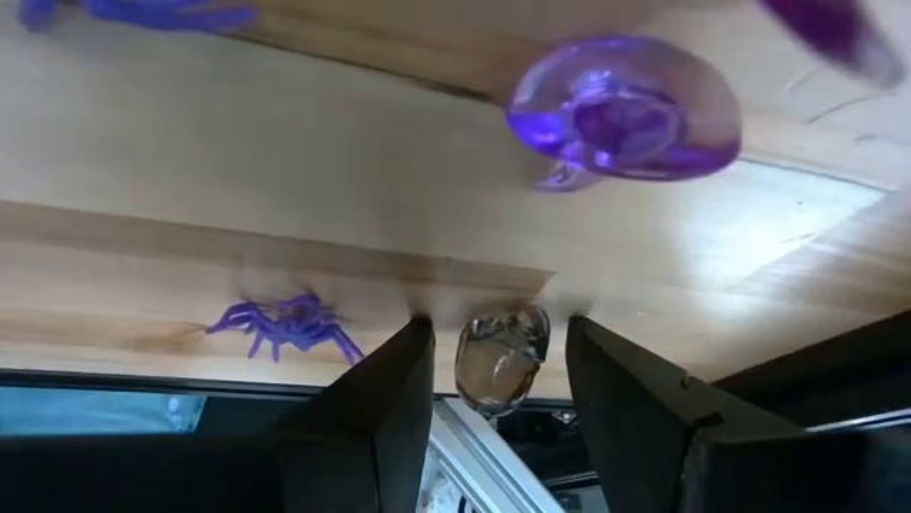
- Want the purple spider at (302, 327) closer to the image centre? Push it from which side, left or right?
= left
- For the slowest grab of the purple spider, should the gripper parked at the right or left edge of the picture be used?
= right
